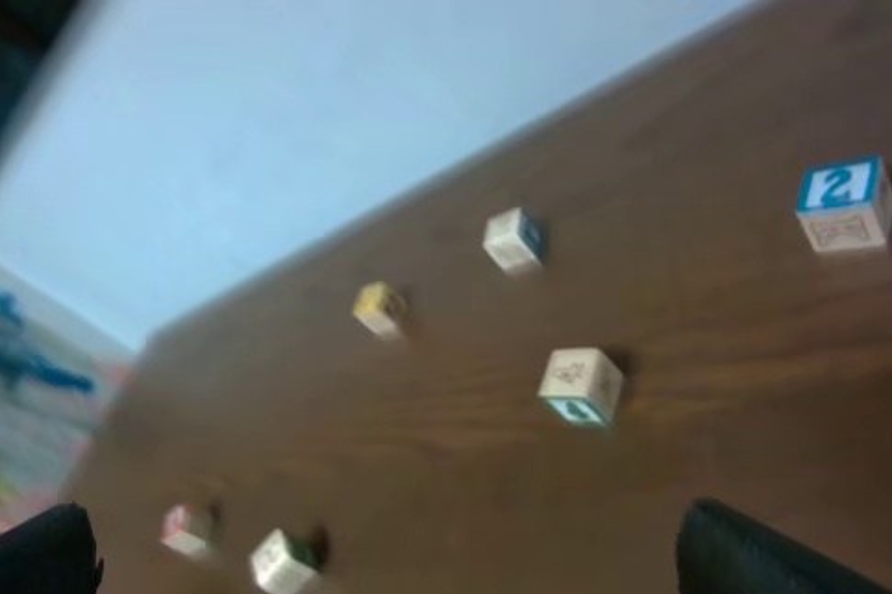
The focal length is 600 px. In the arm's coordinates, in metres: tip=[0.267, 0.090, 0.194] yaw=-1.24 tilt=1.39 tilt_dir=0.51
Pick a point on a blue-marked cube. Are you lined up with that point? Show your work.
Blue-marked cube: pixel (513, 241)
Going straight down, the gripper lands: below the image
Error right in the image ≈ -0.025 m
Error up in the image ≈ 0.331 m
Image right, in the arm's axes = (cos(yaw), sin(yaw)) = (cos(-1.24), sin(-1.24)) = (0.325, -0.946)
Image up, in the arm's axes = (-sin(yaw), cos(yaw)) = (0.946, 0.325)
Move = error right * image right + error up * image up = -0.025 * (0.325, -0.946) + 0.331 * (0.946, 0.325) = (0.305, 0.131) m
Goal = tip + move = (0.267, 0.090) + (0.305, 0.131) = (0.572, 0.221) m
Distance to move = sqrt(0.305^2 + 0.131^2) = 0.332 m
Lined up (within 0.02 m)? 0.332 >= 0.02, so no
